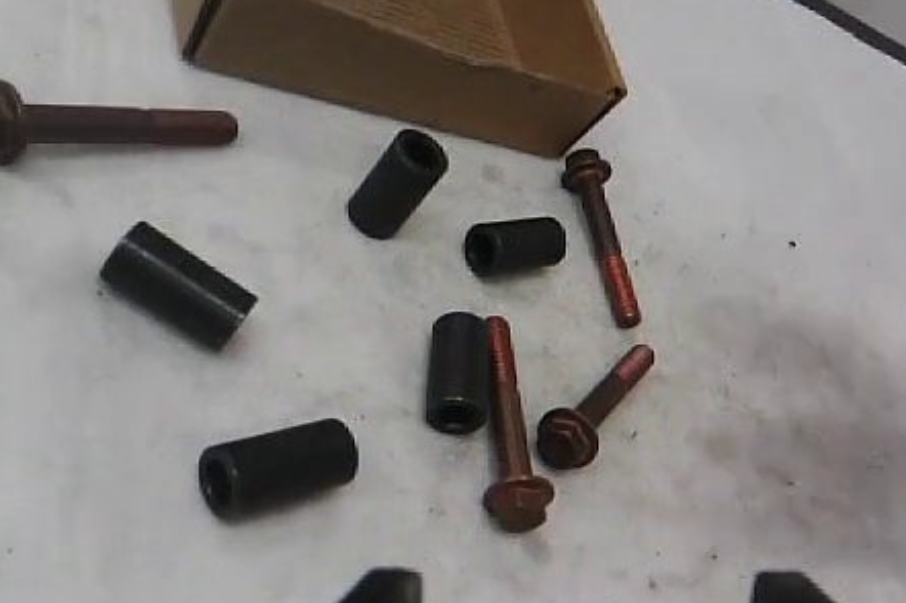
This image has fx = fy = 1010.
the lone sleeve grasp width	0.018 m.
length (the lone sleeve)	0.038 m.
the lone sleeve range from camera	0.239 m.
